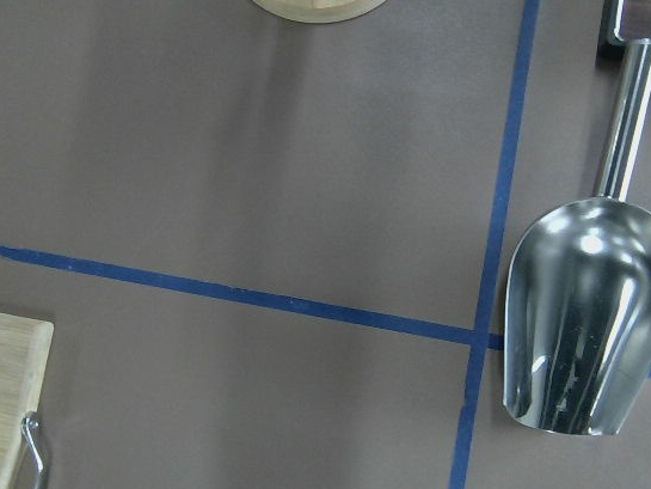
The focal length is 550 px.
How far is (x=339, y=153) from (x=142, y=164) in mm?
142

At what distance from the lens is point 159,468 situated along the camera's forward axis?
37.1 centimetres

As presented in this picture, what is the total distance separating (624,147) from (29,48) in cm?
41.9

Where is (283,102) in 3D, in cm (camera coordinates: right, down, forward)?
(-3.0, -10.1, 39.6)

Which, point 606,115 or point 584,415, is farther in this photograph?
point 606,115

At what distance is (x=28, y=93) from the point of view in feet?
1.36

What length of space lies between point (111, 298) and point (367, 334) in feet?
0.59

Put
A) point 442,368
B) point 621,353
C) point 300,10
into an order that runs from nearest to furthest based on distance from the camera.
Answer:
point 621,353, point 442,368, point 300,10

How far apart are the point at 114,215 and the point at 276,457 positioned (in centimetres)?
20.4

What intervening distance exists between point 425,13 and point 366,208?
146mm

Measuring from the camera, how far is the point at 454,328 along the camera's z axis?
1.200ft

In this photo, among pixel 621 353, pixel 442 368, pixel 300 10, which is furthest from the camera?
pixel 300 10

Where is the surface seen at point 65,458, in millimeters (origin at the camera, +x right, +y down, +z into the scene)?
(-179, 147, 377)

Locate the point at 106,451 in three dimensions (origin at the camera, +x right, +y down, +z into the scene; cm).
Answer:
(-15.0, 14.2, 37.6)

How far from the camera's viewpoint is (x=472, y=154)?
379 millimetres

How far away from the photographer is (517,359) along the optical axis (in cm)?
34.0

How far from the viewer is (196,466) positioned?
14.53 inches

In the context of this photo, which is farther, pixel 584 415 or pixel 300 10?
pixel 300 10

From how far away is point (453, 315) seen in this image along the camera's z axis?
36.7cm

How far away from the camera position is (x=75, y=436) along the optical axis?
1.242ft

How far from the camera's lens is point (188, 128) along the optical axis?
0.40m

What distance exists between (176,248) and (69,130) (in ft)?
0.40

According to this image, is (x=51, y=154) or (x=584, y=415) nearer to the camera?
(x=584, y=415)
